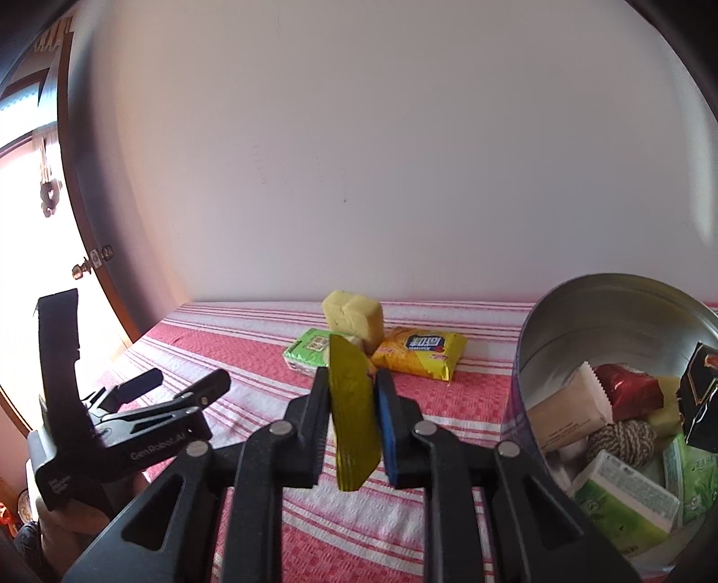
[request] What's the depth of pixel (218,145) in this frame?
a. 269.7 cm
b. 134.8 cm
c. 33.7 cm
d. 67.4 cm
[reply] c. 33.7 cm
[request] Check if pixel (323,497) is closer to camera than pixel (533,124).
a. Yes
b. No
[reply] a. Yes
[request] How far from the camera would you say pixel (491,237) is?
a. 43.3 cm
b. 17.6 cm
c. 27.6 cm
[reply] c. 27.6 cm
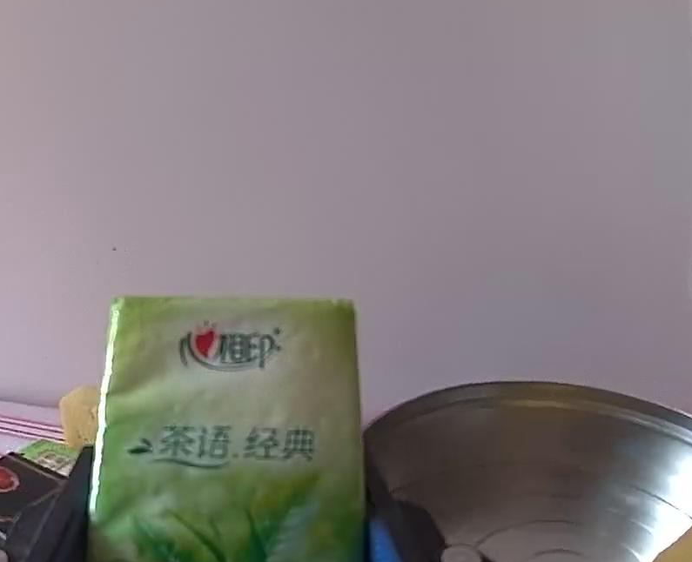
[request] What's the depth of pixel (249,484) in this frame?
a. 2.9 cm
b. 6.1 cm
c. 8.8 cm
d. 4.2 cm
[reply] c. 8.8 cm
[request] Check if pixel (628,222) is closer to camera than pixel (282,530).
a. Yes
b. No
[reply] b. No
[request] How far from the camera would you say pixel (648,443) is?
a. 16.6 cm
b. 59.4 cm
c. 31.4 cm
d. 8.8 cm
[reply] c. 31.4 cm
